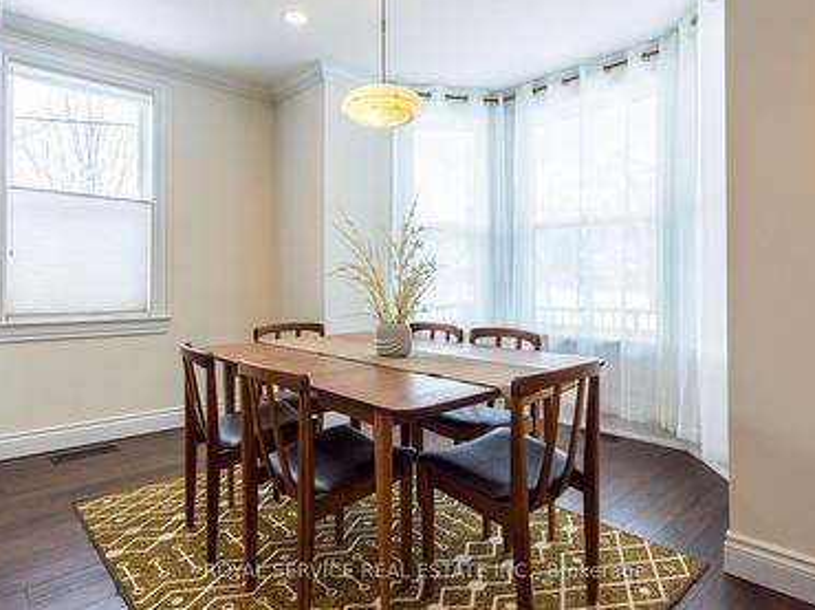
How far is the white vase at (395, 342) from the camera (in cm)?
245.3
